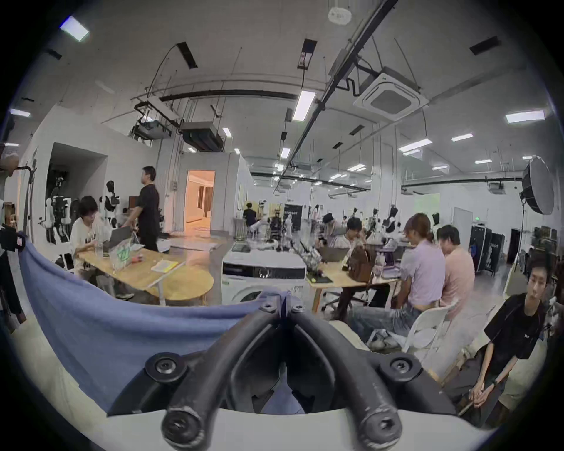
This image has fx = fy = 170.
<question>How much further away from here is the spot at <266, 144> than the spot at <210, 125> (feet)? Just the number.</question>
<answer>10.3</answer>
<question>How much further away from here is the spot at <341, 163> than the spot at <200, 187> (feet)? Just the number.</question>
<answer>6.6</answer>
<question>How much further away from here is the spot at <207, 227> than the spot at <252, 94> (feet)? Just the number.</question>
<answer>10.1</answer>
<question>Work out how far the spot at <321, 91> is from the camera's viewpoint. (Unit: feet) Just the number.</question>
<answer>9.8</answer>
